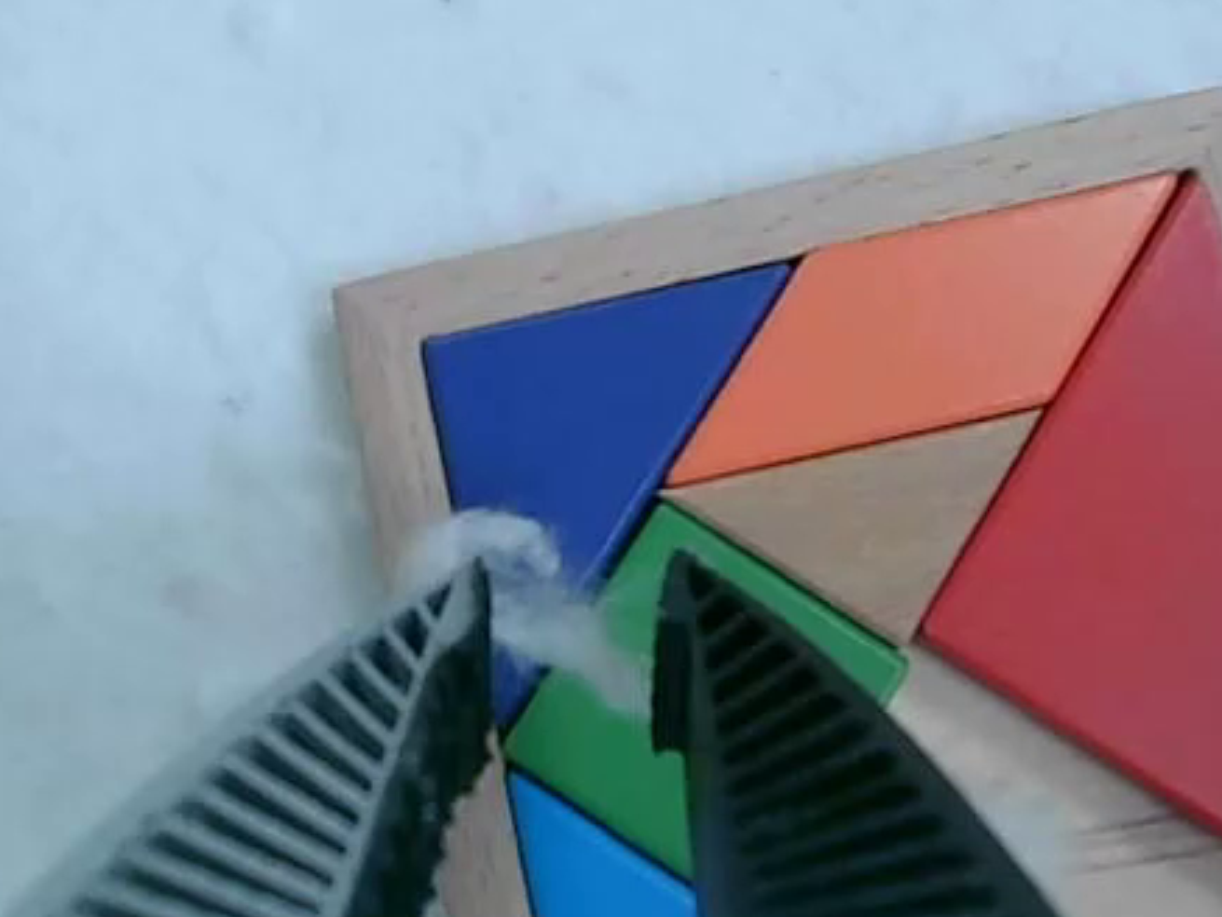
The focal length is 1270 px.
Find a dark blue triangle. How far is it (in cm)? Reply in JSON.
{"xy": [571, 406], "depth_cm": 14.4}
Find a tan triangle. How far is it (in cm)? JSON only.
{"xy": [871, 524], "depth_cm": 14.2}
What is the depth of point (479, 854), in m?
0.139
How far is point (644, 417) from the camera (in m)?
0.143
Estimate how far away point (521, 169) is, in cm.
15.5
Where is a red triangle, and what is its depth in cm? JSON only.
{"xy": [1136, 588], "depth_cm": 14.0}
